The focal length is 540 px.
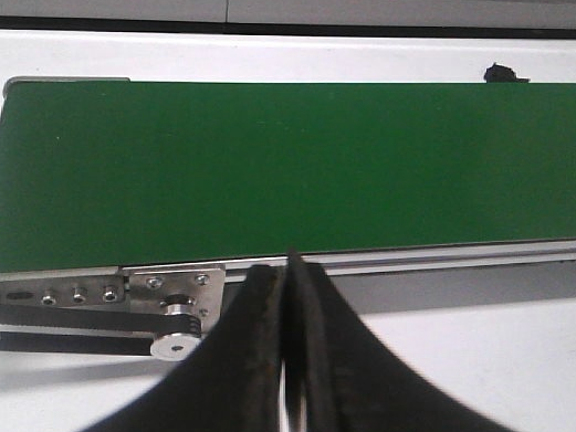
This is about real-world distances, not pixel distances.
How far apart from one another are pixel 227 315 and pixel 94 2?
0.49m

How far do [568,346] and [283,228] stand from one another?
0.21 metres

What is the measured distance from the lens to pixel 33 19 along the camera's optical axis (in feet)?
1.65

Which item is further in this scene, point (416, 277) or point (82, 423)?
point (416, 277)

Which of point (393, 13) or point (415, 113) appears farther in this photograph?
point (393, 13)

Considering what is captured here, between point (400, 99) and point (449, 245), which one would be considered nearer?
point (449, 245)

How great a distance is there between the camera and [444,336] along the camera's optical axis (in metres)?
0.36

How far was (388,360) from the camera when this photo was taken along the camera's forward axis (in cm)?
8.1

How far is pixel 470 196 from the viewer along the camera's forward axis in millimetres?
341

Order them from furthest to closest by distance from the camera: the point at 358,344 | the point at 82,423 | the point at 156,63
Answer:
the point at 156,63
the point at 82,423
the point at 358,344

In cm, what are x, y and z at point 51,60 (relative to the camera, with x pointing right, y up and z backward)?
(-21.2, 14.0, -47.8)

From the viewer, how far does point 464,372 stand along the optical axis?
1.123 ft

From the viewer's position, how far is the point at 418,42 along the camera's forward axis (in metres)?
0.58

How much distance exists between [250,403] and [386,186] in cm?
28.0

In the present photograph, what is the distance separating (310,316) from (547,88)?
40.5cm

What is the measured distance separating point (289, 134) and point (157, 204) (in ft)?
0.34

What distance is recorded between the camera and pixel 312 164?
34.2 cm

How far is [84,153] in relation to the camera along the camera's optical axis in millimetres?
324

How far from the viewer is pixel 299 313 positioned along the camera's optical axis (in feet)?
0.36

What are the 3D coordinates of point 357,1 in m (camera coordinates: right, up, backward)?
(0.071, 0.218, -0.538)

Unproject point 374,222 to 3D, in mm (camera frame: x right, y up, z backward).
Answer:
(50, -4, -318)

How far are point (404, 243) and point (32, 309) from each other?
0.644ft

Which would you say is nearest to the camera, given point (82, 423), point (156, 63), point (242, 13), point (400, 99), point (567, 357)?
point (82, 423)
